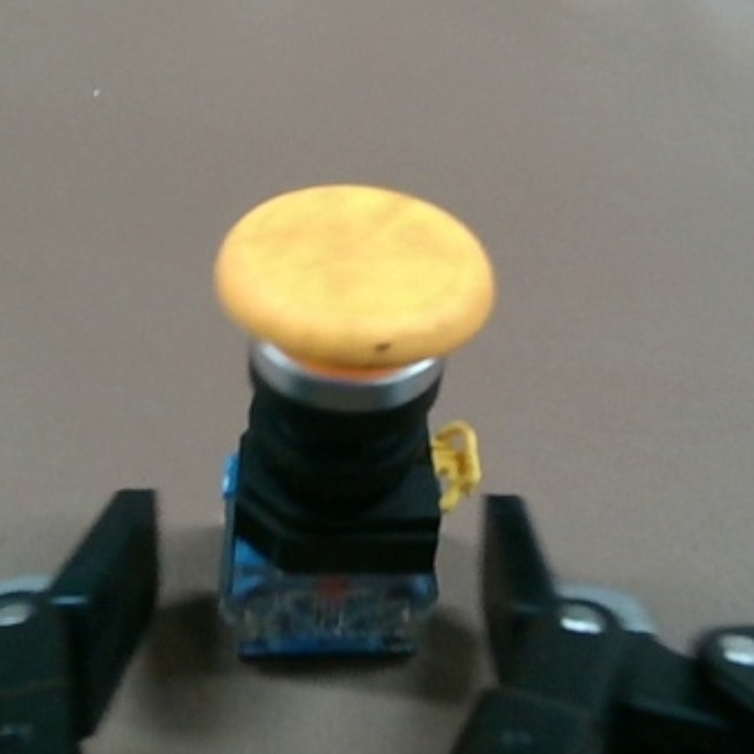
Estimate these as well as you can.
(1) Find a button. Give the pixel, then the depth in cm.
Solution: (355, 290), 11 cm
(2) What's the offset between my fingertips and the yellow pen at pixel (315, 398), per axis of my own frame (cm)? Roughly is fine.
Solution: no yellow pen visible
